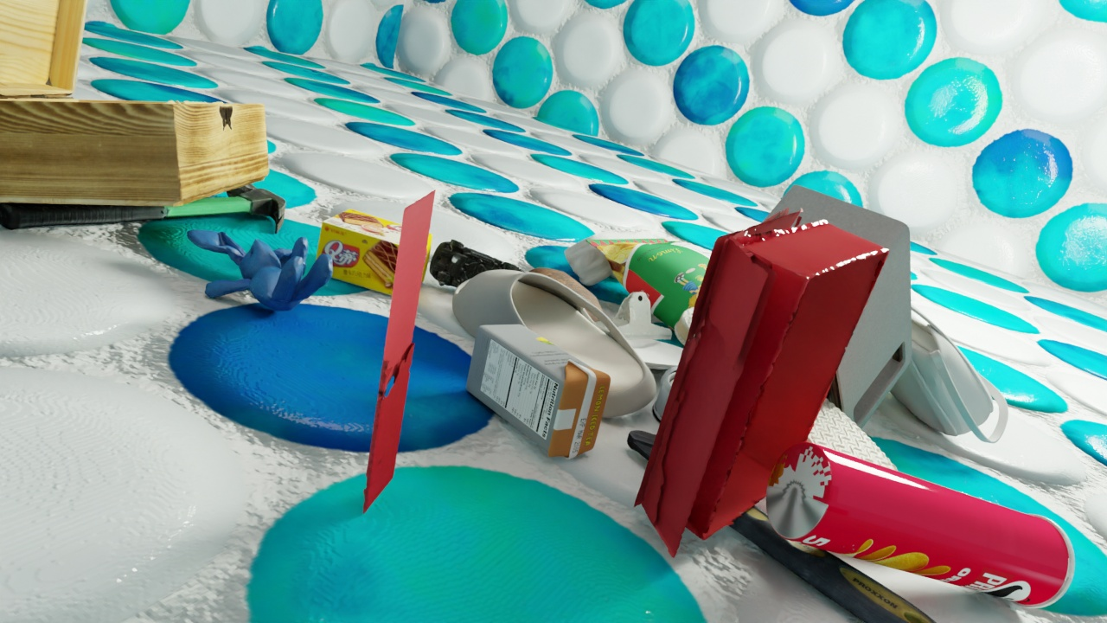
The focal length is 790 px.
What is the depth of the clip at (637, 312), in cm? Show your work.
Opposite edges: (631, 292), (663, 340)
Actual size across the view ≈ 6.5 cm
Apparent size = √((663 − 631)² + (340 − 292)²) = 58 px
Depth = focal length × actual size / apparent size = 790 × 6.5 / 58 = 88.5 cm
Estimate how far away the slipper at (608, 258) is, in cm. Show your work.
Opposite edges: (565, 254), (663, 239)
Actual size across the view ≈ 14.6 cm
Apparent size = √((663 − 565)² + (254 − 239)²) = 99 px
Depth = focal length × actual size / apparent size = 790 × 14.6 / 99 = 116.5 cm
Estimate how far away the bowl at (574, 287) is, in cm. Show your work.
Opposite edges: (533, 268), (601, 307)
Actual size across the view ≈ 9.2 cm
Apparent size = √((601 − 533)² + (307 − 268)²) = 78 px
Depth = focal length × actual size / apparent size = 790 × 9.2 / 78 = 93.2 cm
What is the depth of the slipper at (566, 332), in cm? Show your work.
Opposite edges: (461, 283), (652, 400)
Actual size across the view ≈ 22.1 cm
Apparent size = √((652 − 461)² + (400 − 283)²) = 224 px
Depth = focal length × actual size / apparent size = 790 × 22.1 / 224 = 77.9 cm
